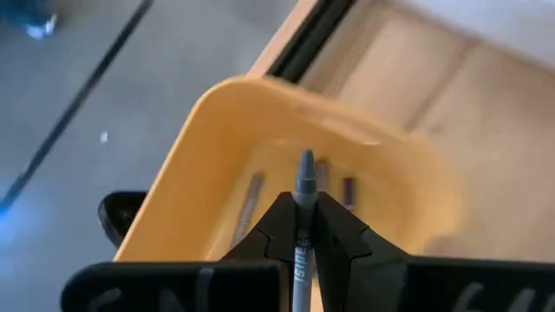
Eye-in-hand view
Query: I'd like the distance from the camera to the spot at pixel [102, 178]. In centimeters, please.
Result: 132 cm
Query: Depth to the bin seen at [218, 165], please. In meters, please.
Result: 0.21 m
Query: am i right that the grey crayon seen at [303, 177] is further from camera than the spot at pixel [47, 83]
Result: no
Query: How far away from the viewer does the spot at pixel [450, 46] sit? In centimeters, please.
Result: 21 cm
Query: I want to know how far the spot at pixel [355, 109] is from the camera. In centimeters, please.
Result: 22 cm
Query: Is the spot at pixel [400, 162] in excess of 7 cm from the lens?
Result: yes
